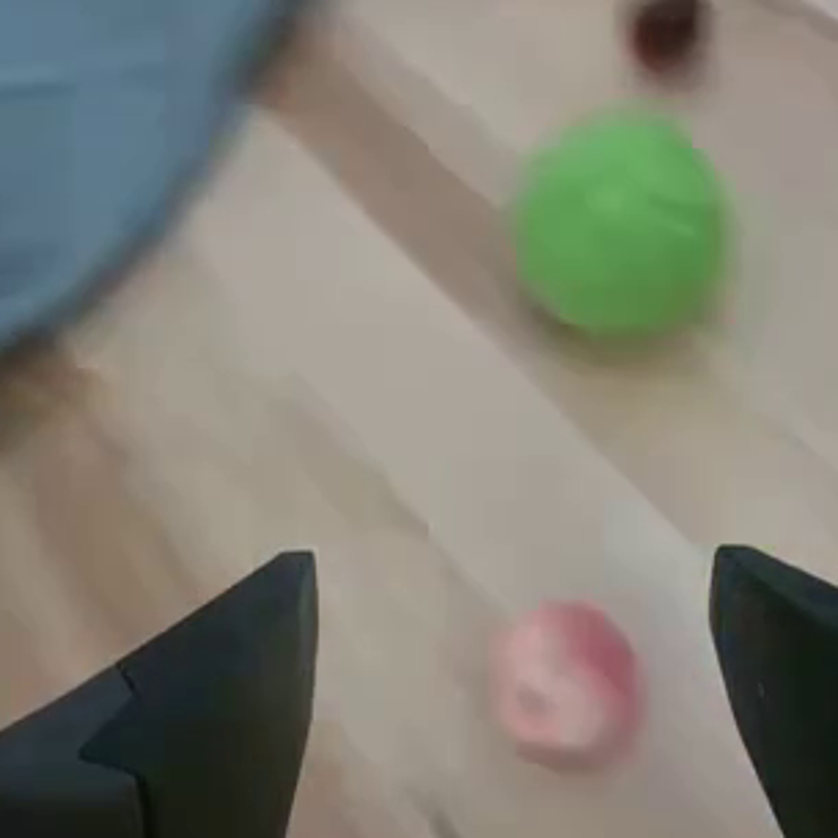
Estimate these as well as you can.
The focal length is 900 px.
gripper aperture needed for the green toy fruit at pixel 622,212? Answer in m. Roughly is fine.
0.05

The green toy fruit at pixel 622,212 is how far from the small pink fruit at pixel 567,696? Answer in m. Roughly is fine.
0.10

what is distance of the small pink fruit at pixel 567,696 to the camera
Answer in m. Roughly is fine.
0.17

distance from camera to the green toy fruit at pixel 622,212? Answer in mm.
193

